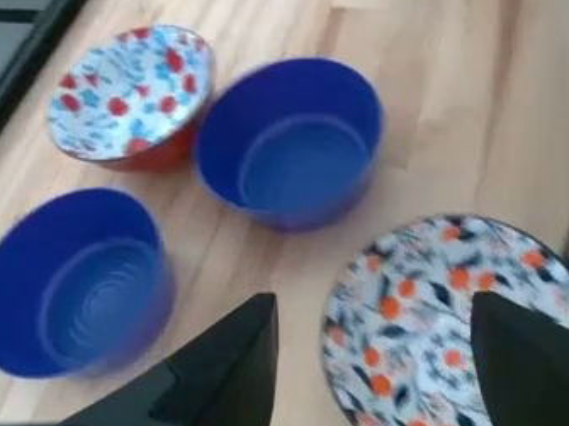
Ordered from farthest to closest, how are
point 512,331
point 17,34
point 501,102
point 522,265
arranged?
point 17,34, point 501,102, point 522,265, point 512,331

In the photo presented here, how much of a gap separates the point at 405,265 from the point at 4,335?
9.37 inches

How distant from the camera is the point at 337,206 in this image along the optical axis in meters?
0.327

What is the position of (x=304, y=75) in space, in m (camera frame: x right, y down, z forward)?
(0.014, -0.092, 0.371)

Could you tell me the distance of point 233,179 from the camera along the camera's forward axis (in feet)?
1.232

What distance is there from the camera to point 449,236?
0.898ft

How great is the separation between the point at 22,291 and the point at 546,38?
39.3 centimetres

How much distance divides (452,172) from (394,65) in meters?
0.105

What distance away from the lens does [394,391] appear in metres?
0.271

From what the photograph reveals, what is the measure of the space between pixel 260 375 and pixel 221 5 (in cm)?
45.7

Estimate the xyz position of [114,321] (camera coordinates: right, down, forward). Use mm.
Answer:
(-107, 69, 356)

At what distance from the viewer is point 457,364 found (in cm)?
27.7

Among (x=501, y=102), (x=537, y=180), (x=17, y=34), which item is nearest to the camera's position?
(x=537, y=180)

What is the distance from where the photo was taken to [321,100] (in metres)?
0.381

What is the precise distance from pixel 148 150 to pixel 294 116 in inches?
4.12

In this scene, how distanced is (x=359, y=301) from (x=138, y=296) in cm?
15.7

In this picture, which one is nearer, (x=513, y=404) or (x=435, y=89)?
(x=513, y=404)

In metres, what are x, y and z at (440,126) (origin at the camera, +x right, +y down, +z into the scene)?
(0.106, -0.058, 0.366)

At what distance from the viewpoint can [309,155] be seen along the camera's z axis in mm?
381

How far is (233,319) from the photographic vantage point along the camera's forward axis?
92 mm

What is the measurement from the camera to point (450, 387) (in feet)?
0.890

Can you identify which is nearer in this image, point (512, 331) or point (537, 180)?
point (512, 331)
